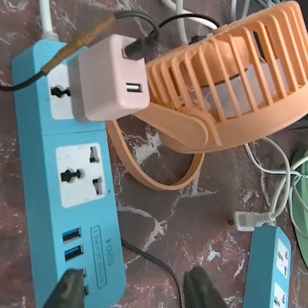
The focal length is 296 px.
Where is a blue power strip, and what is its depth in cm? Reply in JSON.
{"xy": [69, 168], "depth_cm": 18.2}
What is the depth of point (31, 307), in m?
0.179
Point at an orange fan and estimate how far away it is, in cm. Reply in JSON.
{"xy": [237, 72], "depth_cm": 19.4}
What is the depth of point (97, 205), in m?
0.190
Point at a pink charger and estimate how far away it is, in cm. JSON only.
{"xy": [108, 83], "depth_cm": 16.4}
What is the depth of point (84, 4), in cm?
25.5
